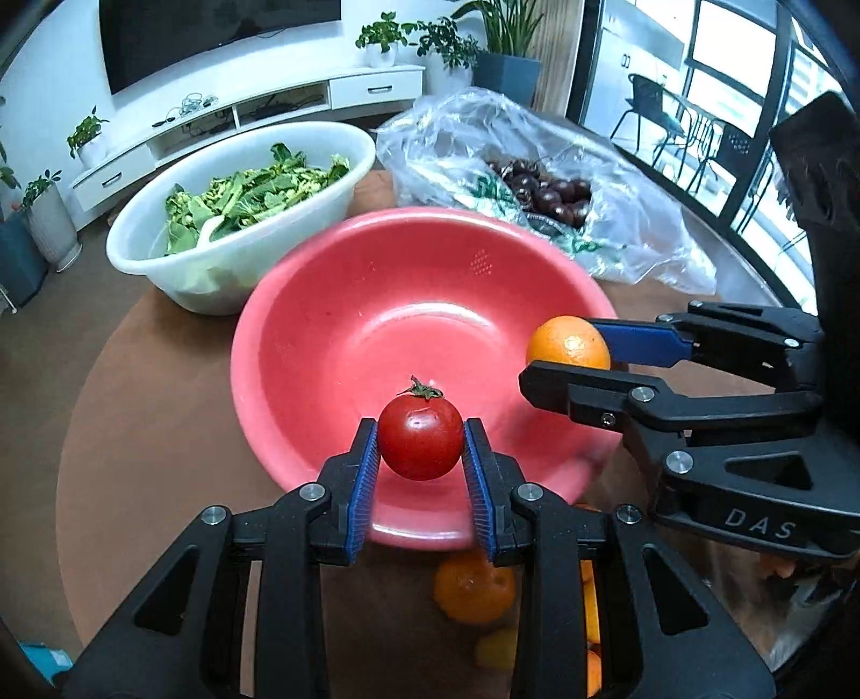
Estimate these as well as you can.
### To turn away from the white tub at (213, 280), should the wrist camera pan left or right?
Right.

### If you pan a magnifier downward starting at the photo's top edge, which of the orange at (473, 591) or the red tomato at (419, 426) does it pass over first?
The red tomato.

